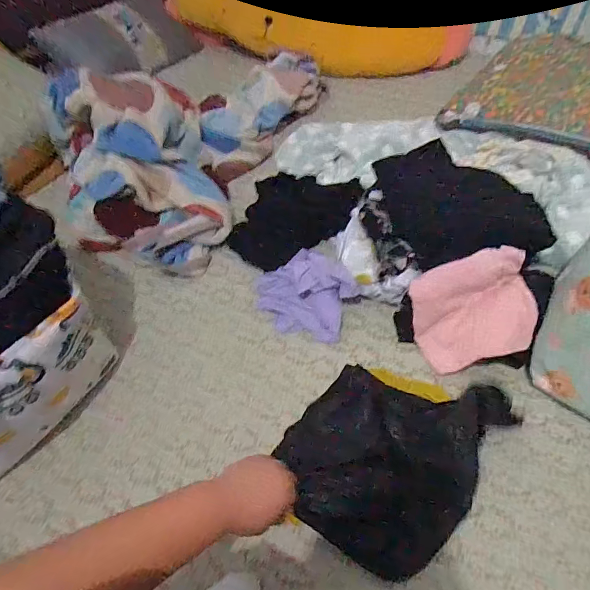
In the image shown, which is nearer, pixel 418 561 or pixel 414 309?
pixel 418 561

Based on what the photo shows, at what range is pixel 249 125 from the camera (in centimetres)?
108.6

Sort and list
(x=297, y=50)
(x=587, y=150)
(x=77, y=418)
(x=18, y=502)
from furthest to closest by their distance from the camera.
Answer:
(x=297, y=50) → (x=587, y=150) → (x=77, y=418) → (x=18, y=502)

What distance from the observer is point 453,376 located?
676mm

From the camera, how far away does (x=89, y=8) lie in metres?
1.210

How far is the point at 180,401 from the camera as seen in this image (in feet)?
2.273

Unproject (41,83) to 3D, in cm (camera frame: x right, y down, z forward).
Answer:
(-75.3, -62.8, 118.0)

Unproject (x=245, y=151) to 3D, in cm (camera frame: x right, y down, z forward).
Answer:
(-13.1, -37.7, 105.0)

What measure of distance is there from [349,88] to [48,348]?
1.112 m

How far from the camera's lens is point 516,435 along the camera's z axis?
0.606 metres

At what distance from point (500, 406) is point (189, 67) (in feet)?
4.744

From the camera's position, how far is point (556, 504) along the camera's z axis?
55.4 cm

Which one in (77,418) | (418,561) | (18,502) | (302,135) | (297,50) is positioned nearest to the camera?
(418,561)

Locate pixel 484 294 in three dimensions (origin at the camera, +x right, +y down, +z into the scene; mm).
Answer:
(328, -1, 688)

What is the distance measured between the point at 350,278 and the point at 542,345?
1.072ft

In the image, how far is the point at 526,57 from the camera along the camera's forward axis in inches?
42.40

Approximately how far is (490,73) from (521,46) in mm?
195

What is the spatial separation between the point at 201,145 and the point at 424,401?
2.525 ft

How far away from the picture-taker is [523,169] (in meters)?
0.868

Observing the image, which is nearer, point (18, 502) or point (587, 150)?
point (18, 502)

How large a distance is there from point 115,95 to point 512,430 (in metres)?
0.974

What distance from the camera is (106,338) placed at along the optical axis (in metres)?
0.683

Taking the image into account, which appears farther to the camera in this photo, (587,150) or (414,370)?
(587,150)
